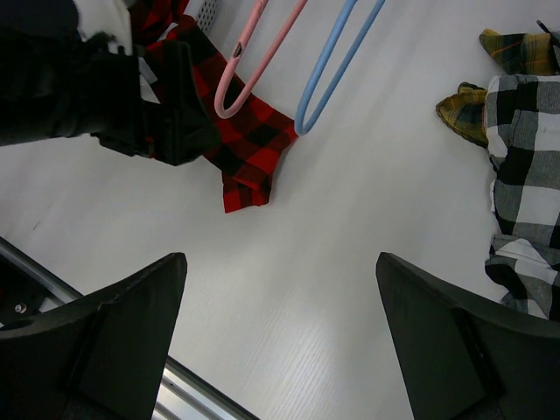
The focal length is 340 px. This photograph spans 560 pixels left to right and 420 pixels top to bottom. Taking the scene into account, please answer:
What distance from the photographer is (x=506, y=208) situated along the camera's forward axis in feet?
1.225

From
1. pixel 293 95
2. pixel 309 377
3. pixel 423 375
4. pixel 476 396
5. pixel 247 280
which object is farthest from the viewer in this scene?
pixel 293 95

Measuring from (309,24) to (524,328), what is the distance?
20.97 inches

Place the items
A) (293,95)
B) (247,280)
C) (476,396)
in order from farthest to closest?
1. (293,95)
2. (247,280)
3. (476,396)

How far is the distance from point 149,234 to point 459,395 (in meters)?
0.456

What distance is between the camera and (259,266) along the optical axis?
1.447ft

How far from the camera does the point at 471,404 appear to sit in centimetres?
7.6

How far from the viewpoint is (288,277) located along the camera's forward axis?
43.2cm

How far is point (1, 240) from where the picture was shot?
0.512 metres

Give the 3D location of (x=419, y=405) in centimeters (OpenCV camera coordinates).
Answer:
(4.2, 5.9, 10.5)

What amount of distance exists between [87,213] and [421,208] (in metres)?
0.465

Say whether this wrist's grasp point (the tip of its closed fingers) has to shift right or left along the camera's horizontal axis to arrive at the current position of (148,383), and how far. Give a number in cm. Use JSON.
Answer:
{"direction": "left", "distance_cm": 4.2}

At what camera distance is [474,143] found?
0.430 meters

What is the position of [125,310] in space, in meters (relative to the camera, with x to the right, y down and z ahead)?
(-0.044, 0.027, 0.094)

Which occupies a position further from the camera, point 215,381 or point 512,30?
point 512,30

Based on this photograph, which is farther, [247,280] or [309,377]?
[247,280]

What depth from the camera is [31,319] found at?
80 mm

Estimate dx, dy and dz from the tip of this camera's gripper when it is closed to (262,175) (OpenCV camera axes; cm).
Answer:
(-2.3, -6.6, 26.7)

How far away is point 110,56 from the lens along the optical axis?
0.877 ft

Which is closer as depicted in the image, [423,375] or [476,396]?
[476,396]

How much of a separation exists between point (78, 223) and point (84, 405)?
1.624 feet

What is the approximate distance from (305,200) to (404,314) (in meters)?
0.336

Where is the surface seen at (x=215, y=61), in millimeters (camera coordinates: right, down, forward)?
(-85, -190, 425)

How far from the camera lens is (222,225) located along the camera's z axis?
0.460 m

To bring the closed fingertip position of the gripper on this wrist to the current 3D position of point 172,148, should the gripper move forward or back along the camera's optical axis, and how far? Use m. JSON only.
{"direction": "forward", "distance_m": 0.149}

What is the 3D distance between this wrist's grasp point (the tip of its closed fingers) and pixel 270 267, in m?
0.294

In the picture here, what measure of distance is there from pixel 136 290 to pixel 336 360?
0.354 m
